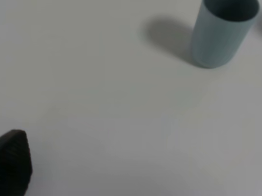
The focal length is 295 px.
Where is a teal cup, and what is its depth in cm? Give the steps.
Pixel: (223, 25)
Endpoints: (196, 19), (246, 33)
Apparent size = sqrt((246 - 196)^2 + (33 - 19)^2) = 52 px
Real size ≈ 5.8 cm
Distance from the camera = focal length * real size / apparent size = 295 * 5.8 / 52 = 32.9 cm
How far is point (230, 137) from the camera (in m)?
0.324
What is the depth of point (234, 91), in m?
0.364
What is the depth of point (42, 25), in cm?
41.9
